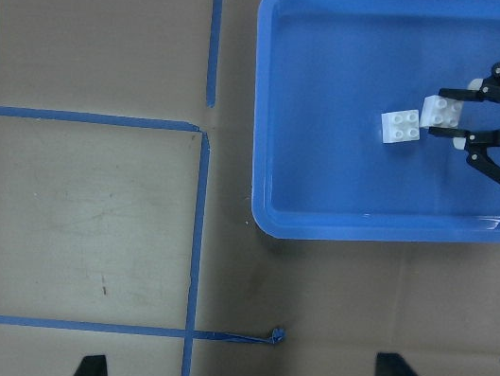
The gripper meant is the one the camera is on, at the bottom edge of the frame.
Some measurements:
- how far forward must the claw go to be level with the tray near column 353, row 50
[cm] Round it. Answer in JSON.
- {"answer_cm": 34}
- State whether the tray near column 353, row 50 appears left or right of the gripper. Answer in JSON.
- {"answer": "right"}
